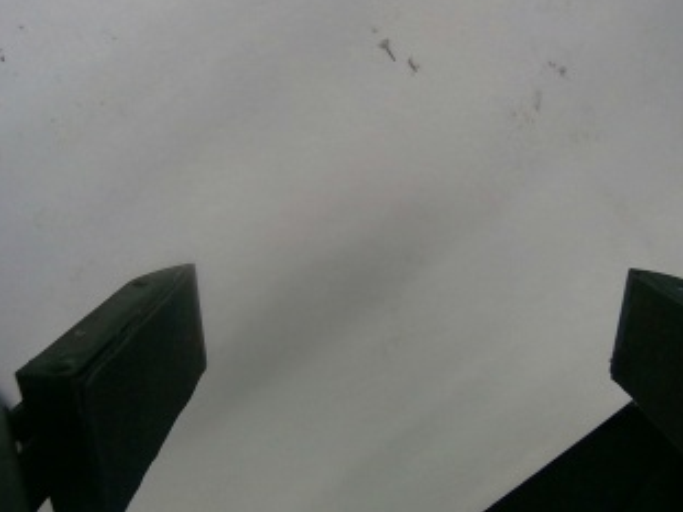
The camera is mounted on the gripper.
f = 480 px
### Compute the depth of the spot at pixel (534, 159) in camera coordinates. In centimetres, please.
~16.9 centimetres

### Find out if the spot at pixel (657, 102) is farther than 28 centimetres from the camera
no

### Depth to the spot at pixel (539, 317), please. In centimetres, please.
~17.8 centimetres

### How far off is the spot at pixel (657, 102) from the spot at pixel (385, 25) (centimetres)?
~10.3 centimetres

### how far away is the spot at pixel (374, 359) from the camera in this shot
In centimetres, please.
~17.7 centimetres

### Judging from the image, how far is the spot at pixel (374, 359) from the spot at pixel (534, 159) (centimetres)?
~9.3 centimetres

### Determine whether the spot at pixel (484, 258) is positioned at a distance of less than 30 centimetres from the camera.
yes

